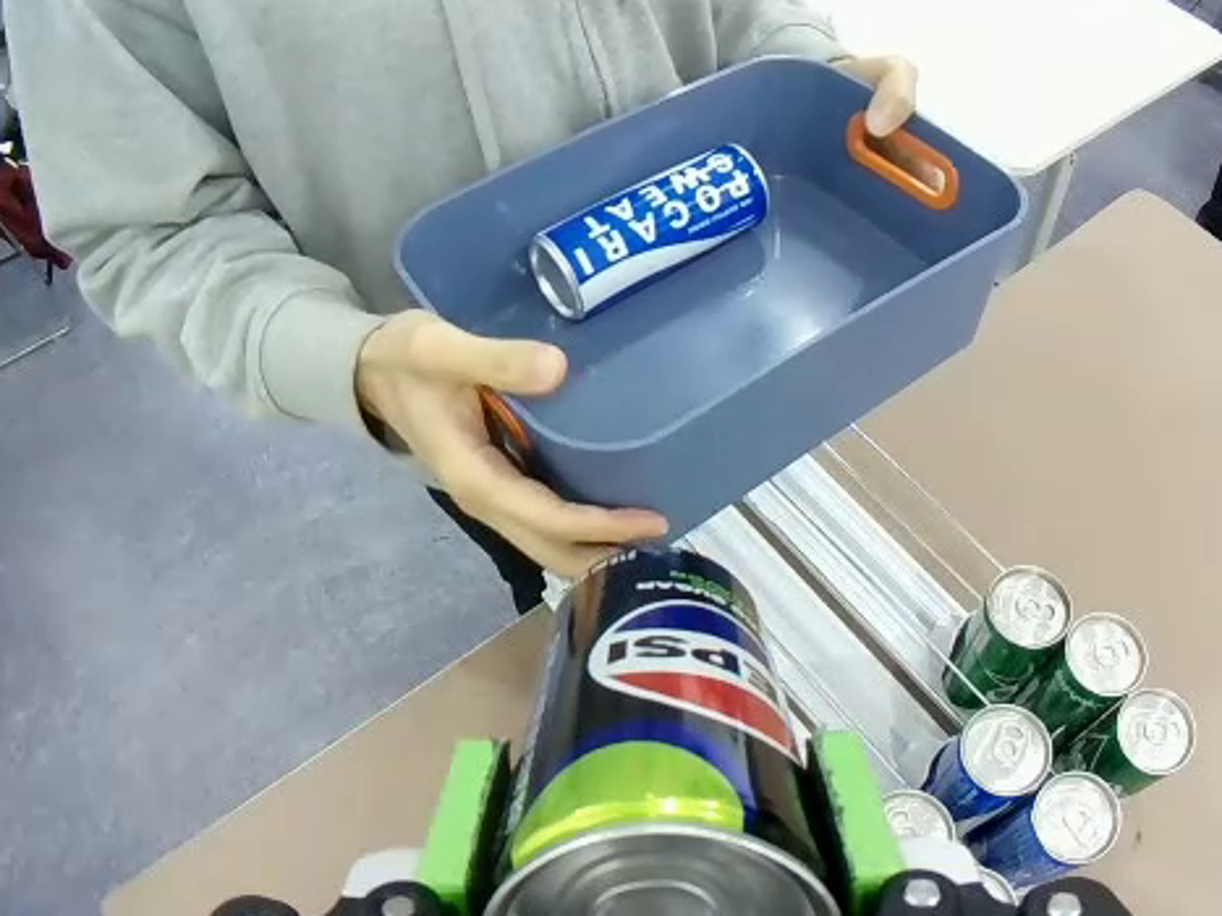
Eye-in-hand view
Give me the width of the blue-white lettered can near (645, 231), please.
a: 1.9 in b: 0.9 in c: 4.0 in
a
What does the blue-white lettered can near (645, 231) measure lengthwise?
a: 11.1 in b: 5.6 in
b
How far does the camera sit from the blue-white lettered can near (645, 231)?
a: 42.3 in b: 19.4 in
b
